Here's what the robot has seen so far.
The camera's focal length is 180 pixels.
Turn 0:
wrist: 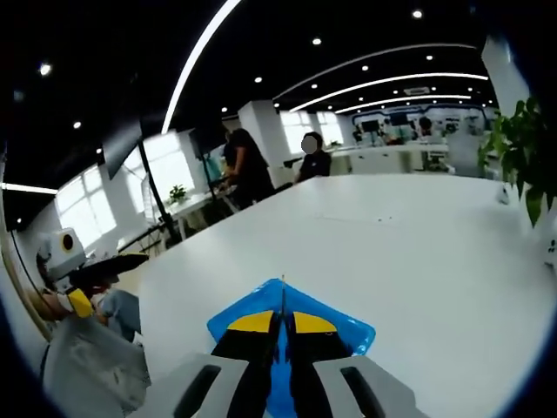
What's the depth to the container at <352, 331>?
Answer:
0.15 m.
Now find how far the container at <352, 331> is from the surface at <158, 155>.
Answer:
4.55 m.
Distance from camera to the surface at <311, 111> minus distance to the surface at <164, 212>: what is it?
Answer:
4.30 m.
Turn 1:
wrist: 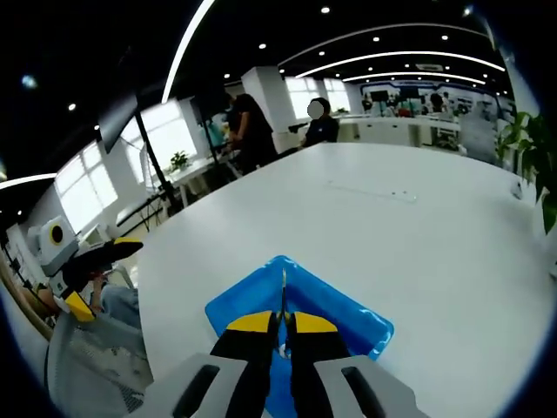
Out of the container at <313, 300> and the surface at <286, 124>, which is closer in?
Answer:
The container at <313, 300>.
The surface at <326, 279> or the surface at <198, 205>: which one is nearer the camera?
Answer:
The surface at <326, 279>.
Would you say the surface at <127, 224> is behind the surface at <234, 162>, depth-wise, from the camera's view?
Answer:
Yes.
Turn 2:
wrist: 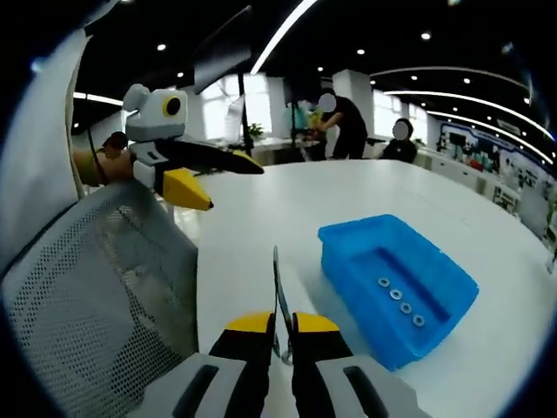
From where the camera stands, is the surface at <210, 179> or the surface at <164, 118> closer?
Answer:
The surface at <164, 118>.
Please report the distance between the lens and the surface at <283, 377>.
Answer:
0.11 m.
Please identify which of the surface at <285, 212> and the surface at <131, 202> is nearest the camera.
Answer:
The surface at <131, 202>.
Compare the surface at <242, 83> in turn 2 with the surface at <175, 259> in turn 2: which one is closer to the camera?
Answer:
The surface at <175, 259> in turn 2.
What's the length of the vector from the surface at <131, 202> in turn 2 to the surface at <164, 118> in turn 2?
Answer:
0.11 m.
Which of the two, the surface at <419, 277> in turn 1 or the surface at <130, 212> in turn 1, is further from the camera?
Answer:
The surface at <130, 212> in turn 1.
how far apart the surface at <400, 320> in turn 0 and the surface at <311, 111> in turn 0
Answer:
6.32 m.
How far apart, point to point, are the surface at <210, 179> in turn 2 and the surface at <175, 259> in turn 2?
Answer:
0.51 m.
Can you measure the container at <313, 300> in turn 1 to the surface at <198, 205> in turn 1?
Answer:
0.62 m.
